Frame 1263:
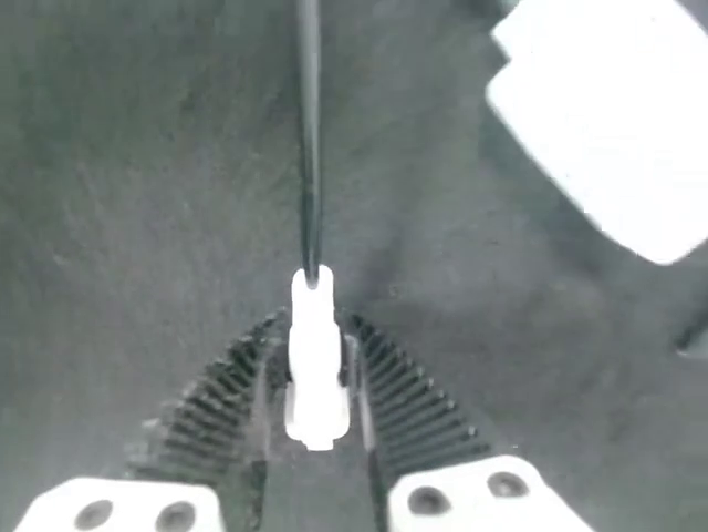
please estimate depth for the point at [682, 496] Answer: Its depth is about 159 mm.
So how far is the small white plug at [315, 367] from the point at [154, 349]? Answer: They're about 50 mm apart.
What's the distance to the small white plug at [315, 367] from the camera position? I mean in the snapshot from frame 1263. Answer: Somewhere near 116 mm.
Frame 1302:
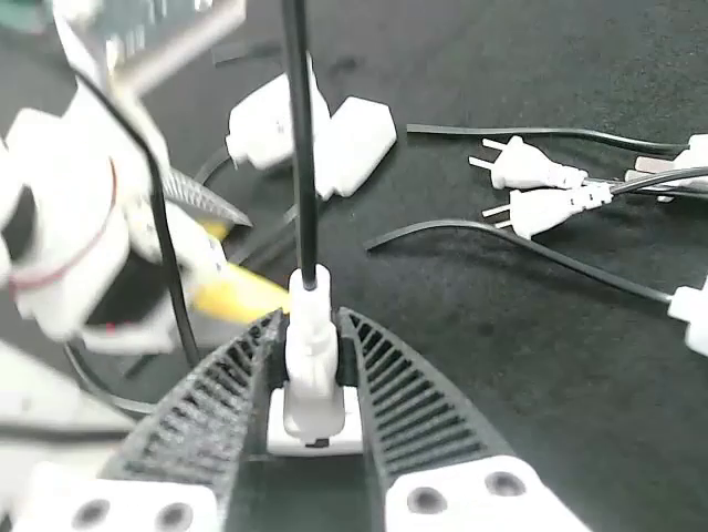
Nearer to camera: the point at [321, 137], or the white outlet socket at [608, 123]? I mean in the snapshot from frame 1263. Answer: The white outlet socket at [608, 123], by the look of it.
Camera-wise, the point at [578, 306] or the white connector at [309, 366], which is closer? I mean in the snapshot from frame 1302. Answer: It's the white connector at [309, 366].
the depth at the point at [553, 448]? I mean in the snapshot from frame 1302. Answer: Approximately 172 mm.
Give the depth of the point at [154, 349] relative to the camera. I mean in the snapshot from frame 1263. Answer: 138 mm from the camera.
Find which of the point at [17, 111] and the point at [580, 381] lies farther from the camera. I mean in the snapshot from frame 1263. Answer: The point at [580, 381].
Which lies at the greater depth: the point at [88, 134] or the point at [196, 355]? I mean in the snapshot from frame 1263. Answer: I think the point at [196, 355].
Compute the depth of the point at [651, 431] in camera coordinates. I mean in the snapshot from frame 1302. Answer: About 165 mm from the camera.
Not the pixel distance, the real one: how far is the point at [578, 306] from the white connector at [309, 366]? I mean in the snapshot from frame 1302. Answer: Around 129 mm, point to point.
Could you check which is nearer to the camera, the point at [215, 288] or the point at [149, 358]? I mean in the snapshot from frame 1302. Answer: Looks like the point at [215, 288].
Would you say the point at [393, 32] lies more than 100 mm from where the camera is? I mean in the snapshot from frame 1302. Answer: yes
